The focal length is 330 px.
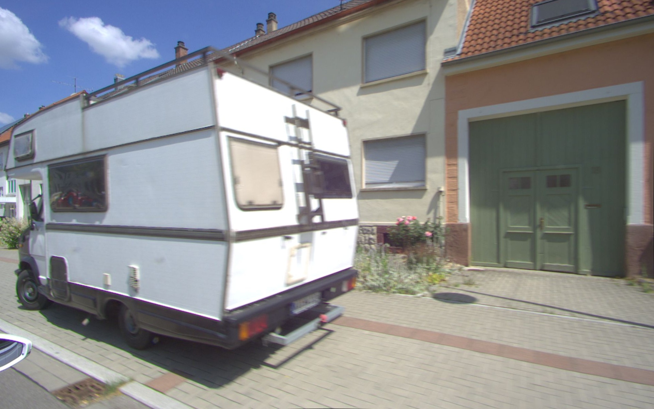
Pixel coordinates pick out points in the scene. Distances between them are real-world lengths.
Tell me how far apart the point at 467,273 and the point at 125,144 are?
6.81 meters

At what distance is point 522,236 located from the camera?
25.1ft

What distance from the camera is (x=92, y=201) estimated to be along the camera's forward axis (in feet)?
14.7

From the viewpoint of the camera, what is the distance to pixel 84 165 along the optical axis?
12.9 ft

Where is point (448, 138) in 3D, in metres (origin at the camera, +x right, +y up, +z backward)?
(3.00, 1.72, -8.29)

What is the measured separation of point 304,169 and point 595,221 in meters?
6.85

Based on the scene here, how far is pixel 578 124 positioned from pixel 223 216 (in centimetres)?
775

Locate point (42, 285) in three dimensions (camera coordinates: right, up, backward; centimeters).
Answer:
(-417, -105, -489)

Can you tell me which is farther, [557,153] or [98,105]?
[557,153]

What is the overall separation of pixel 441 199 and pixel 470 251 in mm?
1384

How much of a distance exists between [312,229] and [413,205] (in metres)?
6.12

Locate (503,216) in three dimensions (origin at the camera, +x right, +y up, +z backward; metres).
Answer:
(4.12, -0.14, -7.83)

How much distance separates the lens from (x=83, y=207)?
4.38 m

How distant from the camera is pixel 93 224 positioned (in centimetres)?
362

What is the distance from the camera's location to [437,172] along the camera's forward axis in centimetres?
844

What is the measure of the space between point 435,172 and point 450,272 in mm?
2534

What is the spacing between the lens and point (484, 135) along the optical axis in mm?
8016

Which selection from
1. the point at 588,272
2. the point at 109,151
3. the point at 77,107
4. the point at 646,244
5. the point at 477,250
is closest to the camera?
the point at 109,151

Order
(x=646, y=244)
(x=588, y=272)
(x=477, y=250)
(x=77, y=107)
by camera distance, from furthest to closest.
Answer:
1. (x=477, y=250)
2. (x=588, y=272)
3. (x=646, y=244)
4. (x=77, y=107)

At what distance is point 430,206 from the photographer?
8538 mm

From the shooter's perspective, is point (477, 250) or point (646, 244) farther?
point (477, 250)

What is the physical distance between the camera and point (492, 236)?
7.95m

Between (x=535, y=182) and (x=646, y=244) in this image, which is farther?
(x=535, y=182)
